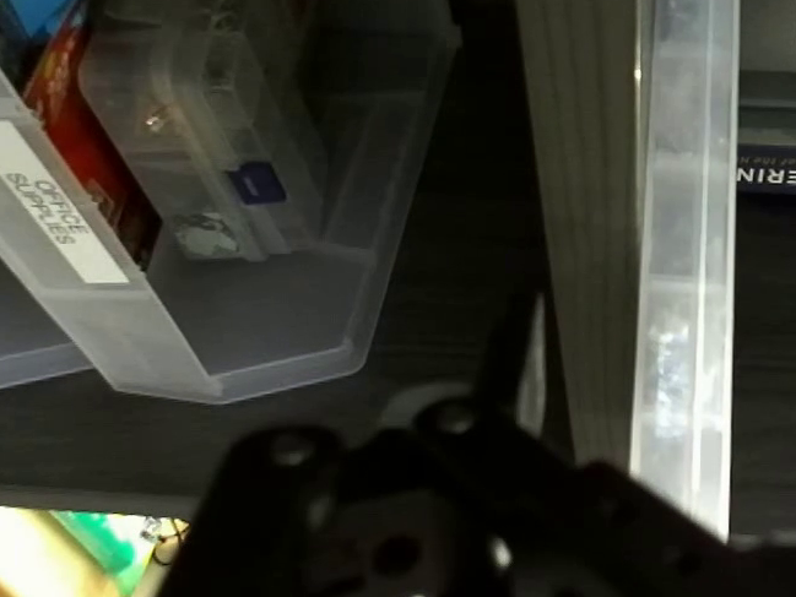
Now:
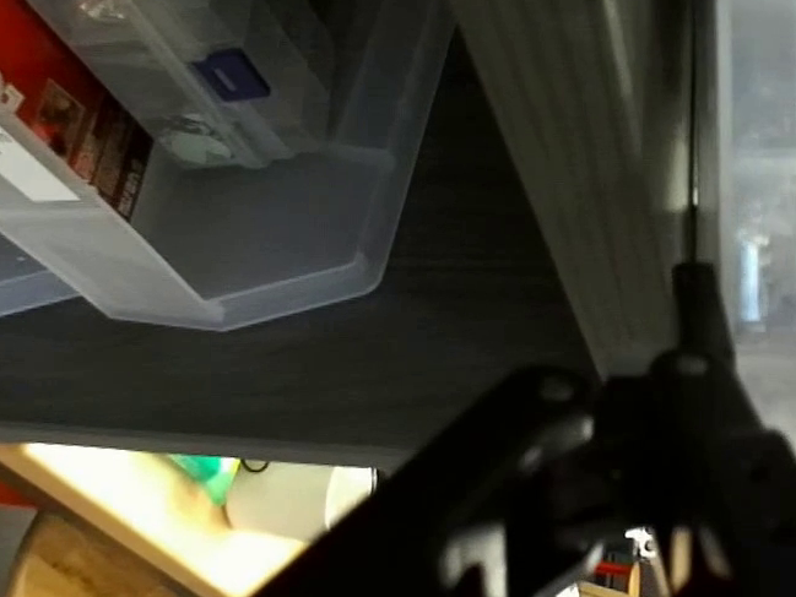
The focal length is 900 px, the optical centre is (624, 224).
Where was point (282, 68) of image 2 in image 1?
[294, 177]
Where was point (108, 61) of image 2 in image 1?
[150, 166]
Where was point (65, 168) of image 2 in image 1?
[125, 256]
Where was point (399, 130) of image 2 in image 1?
[381, 233]
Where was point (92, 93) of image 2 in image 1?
[122, 191]
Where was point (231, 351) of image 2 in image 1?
[227, 421]
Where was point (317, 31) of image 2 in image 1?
[316, 146]
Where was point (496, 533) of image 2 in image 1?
on the gripper
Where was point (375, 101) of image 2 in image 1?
[360, 207]
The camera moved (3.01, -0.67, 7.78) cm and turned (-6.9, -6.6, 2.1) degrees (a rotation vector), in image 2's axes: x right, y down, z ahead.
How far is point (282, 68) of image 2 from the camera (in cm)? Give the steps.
Match in image 1: (294, 177)
Lens distortion: small
With the camera's turn undone = (294, 177) rotated by (6.9, 6.6, -2.1) degrees = (401, 81)
Disparity in x = 401 - 282 = 119 px
Pixels from centre = 401 - 624 = -223 px
Depth = (focal length × move right - pixels from centre × move ahead) / disparity = (900 × 3.01 - (-223) × 7.78) / 119 = (2709 - (-1734.94)) / 119 = 4443.94 / 119 = 37.3 cm
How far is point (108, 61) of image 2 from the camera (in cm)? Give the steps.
Match in image 1: (150, 166)
Lens distortion: small
With the camera's turn undone = (150, 166) rotated by (6.9, 6.6, -2.1) degrees = (266, 77)
Disparity in x = 266 - 108 = 158 px
Pixels from centre = 266 - 624 = -358 px
Depth = (focal length × move right - pixels from centre × move ahead) / disparity = (900 × 3.01 - (-358) × 7.78) / 158 = (2709 - (-2785.24)) / 158 = 5494.24 / 158 = 34.8 cm
